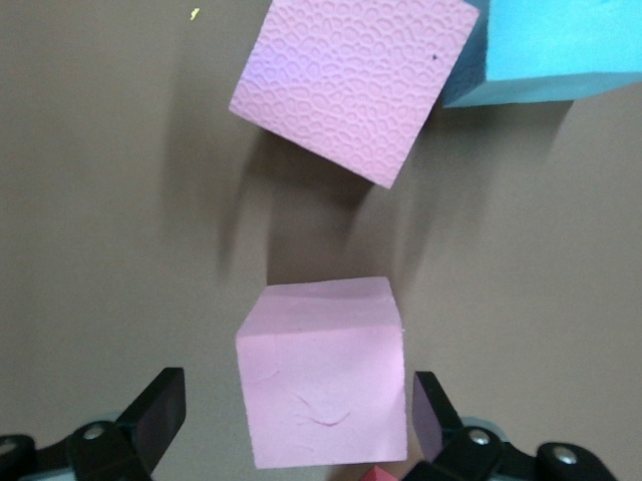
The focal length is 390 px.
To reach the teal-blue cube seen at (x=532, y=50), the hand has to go right.
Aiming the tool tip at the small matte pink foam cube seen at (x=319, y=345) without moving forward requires nine millimetres right and twenty-six millimetres up.
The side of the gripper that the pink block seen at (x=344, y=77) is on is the right.
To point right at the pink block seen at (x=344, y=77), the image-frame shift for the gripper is up.
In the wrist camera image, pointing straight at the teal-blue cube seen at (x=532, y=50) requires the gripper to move up.
